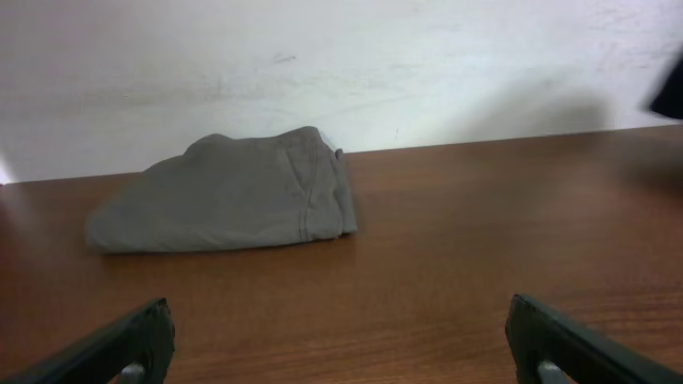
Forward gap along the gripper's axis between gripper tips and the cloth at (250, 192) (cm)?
34.4 cm
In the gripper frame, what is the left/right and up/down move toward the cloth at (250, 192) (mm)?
Left: 123 mm, then down: 130 mm
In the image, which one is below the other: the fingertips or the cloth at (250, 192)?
The fingertips
